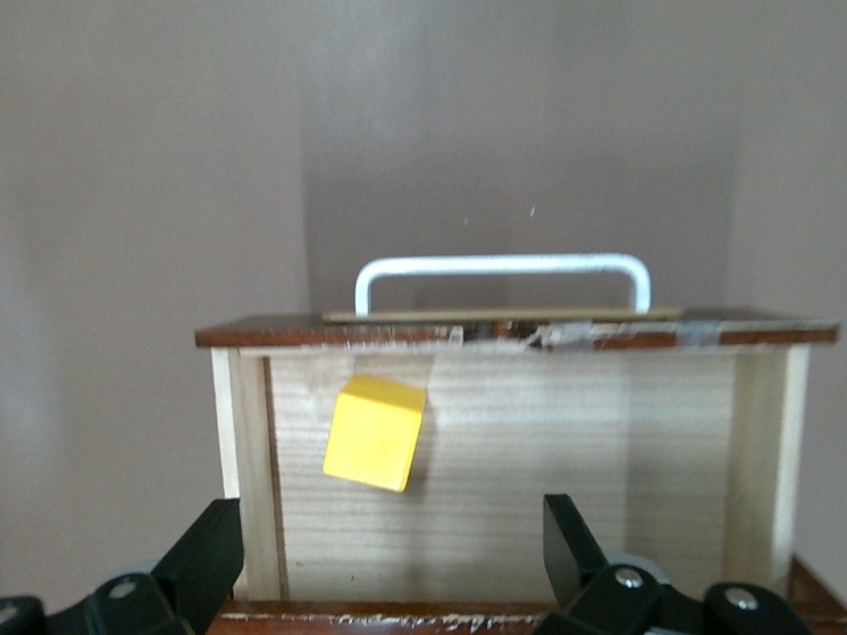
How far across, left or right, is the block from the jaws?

left: 1.6 cm

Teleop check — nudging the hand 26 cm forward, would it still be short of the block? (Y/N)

N

